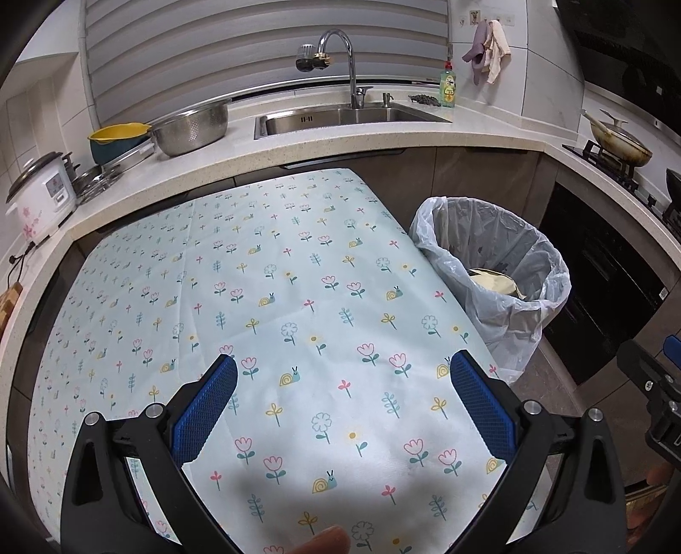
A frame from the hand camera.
camera range to pixel x=174, y=126 ... 51 cm.
true distance pixel x=221, y=194 to pixel x=174, y=126 ... 29 cm.
pixel x=246, y=483 depth estimate ... 15 cm.
foreground pick, pixel x=221, y=194 vs pixel x=561, y=314 ... Pixel x=221, y=194.
pixel x=314, y=198 depth (from camera) ... 44 cm.
deeper object, pixel x=198, y=476 vs pixel x=301, y=338 ... Pixel x=301, y=338.
direct distance pixel x=561, y=314–pixel x=314, y=198 ... 105 cm.
